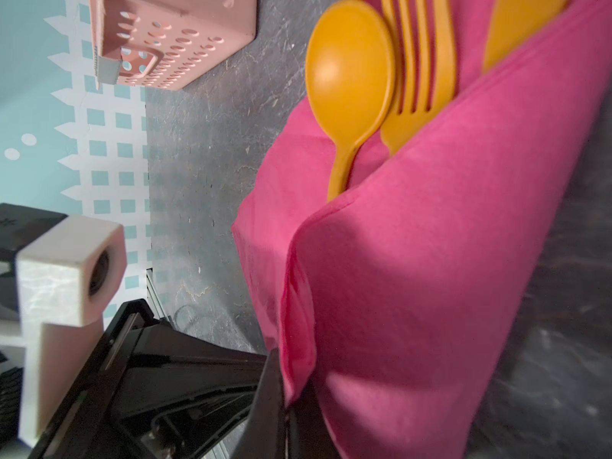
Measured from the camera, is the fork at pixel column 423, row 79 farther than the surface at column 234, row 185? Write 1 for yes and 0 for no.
0
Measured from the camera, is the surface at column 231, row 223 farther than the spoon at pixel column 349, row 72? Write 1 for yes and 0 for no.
1
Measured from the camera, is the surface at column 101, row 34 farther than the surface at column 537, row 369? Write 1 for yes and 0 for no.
1
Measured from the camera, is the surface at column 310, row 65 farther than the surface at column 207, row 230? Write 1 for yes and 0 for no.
0
